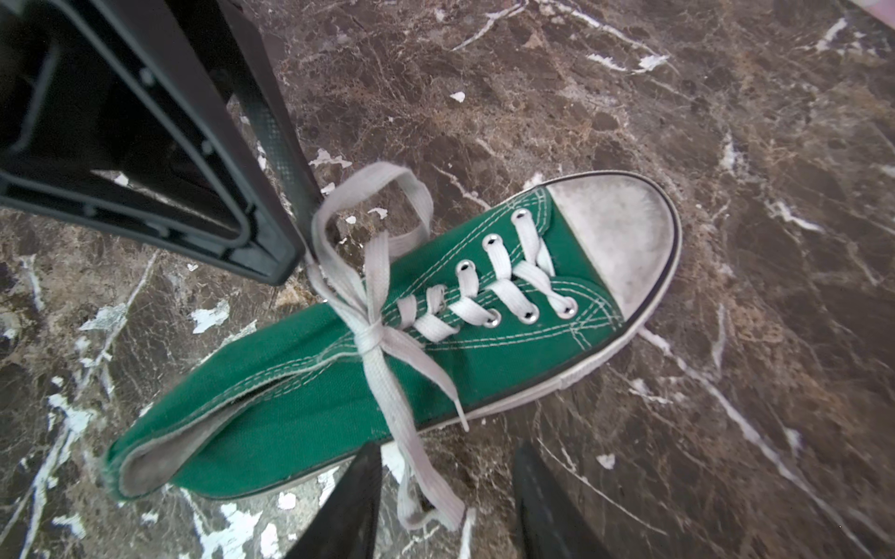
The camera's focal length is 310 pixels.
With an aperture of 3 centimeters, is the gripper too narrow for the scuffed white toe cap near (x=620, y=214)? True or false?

true

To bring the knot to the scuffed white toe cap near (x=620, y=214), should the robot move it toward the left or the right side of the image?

right

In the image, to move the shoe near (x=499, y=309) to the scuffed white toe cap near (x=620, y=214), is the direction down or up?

up

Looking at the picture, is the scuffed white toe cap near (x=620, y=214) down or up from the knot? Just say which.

up

